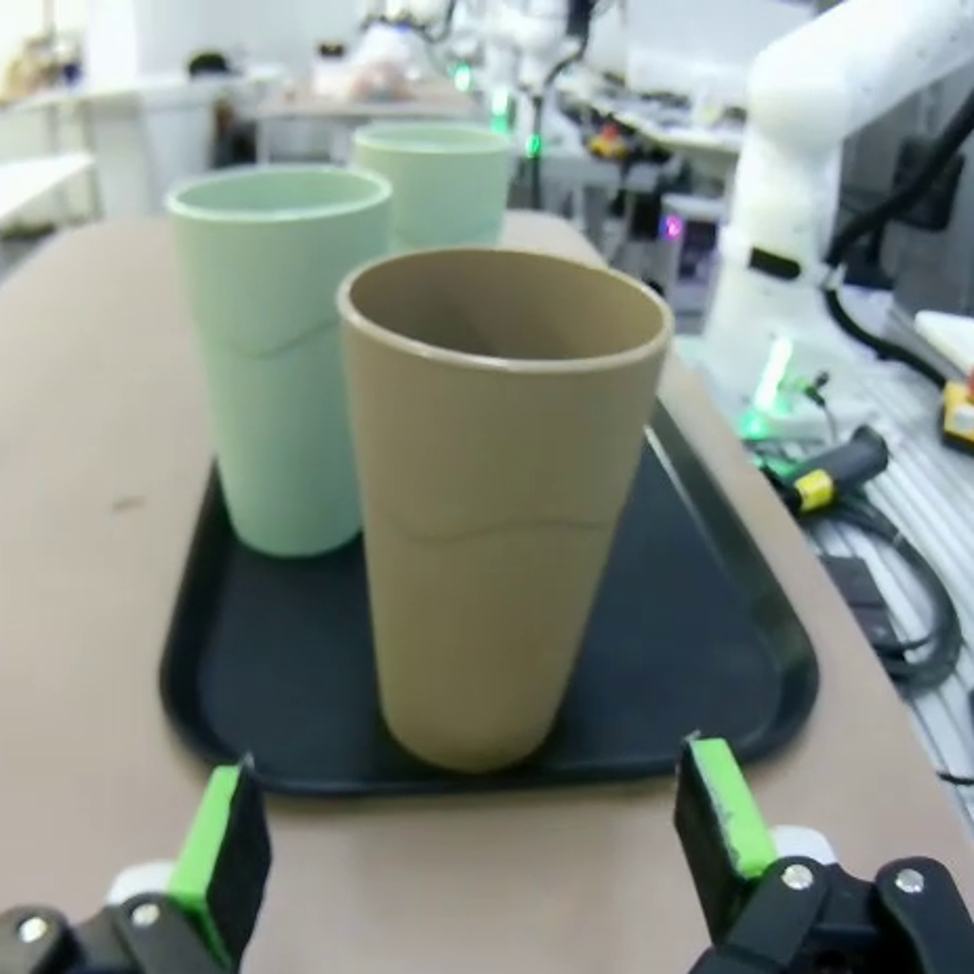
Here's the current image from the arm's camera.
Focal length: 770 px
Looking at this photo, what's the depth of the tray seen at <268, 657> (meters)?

0.302 meters

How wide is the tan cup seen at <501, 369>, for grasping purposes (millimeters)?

71 millimeters

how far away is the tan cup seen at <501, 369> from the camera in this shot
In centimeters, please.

15.8 centimeters

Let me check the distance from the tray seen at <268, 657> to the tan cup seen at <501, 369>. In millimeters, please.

183 millimeters

